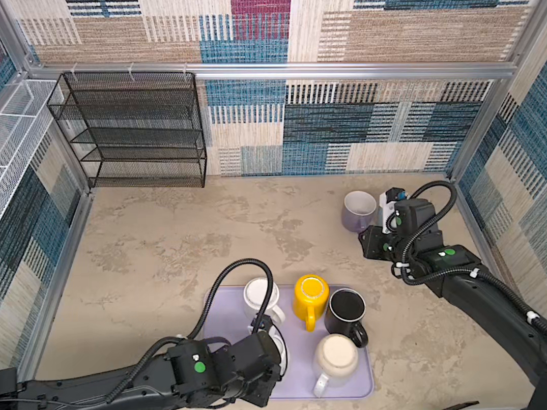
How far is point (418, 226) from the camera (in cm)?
64.4
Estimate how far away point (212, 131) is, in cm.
114.3
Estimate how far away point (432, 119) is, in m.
1.125
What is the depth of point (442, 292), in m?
0.599
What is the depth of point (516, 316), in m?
0.495
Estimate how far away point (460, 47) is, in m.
0.950
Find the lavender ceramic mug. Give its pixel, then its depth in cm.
(359, 207), 110.6 cm
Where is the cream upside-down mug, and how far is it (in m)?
(337, 355), 0.788 m
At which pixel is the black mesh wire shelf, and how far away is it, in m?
(125, 129), 1.126 m
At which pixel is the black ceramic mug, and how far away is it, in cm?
(346, 306), 84.8 cm
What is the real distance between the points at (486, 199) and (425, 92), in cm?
36.0
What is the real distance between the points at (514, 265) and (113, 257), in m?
1.068
